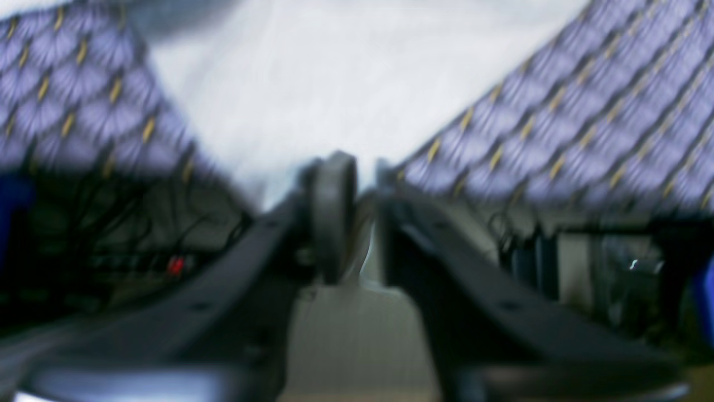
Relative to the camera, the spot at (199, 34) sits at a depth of 170 mm.
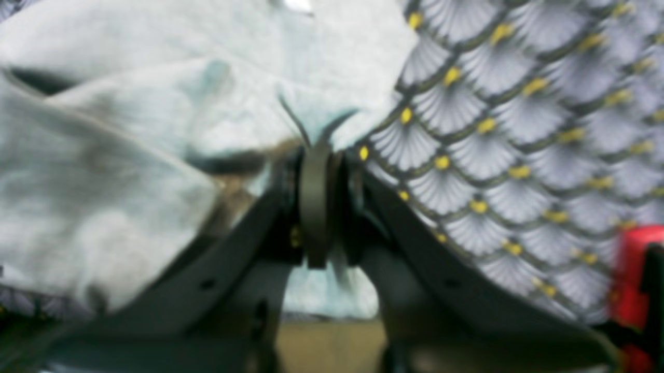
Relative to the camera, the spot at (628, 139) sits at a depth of 141 mm.
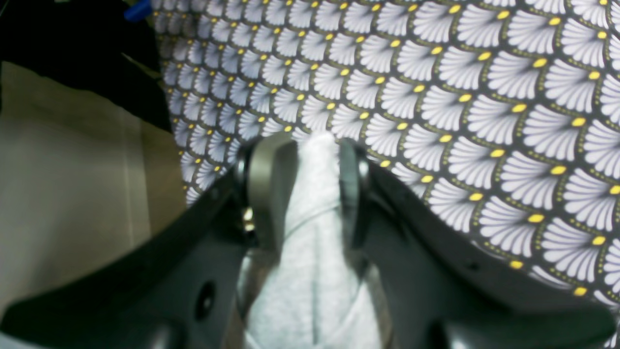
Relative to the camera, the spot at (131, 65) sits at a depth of 825 mm.
